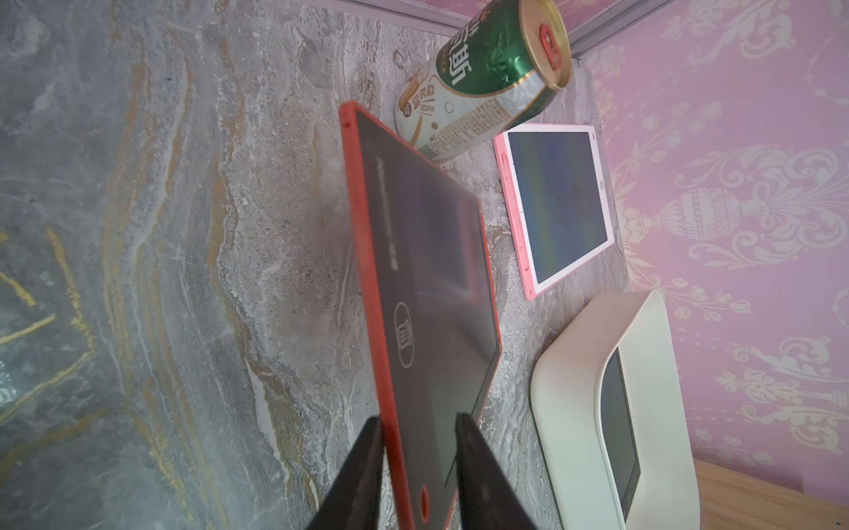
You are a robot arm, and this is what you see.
finger alignment to the gold-lidded tin can: Right: 4.3 cm; up: 10.1 cm
end effector lateral offset to the tablet at pixel x=549, y=162: Right: 16.9 cm
up-down alignment to the tablet at pixel x=549, y=162, tool frame: Up: 1.9 cm
end effector to the gold-lidded tin can axial: 12.6 cm
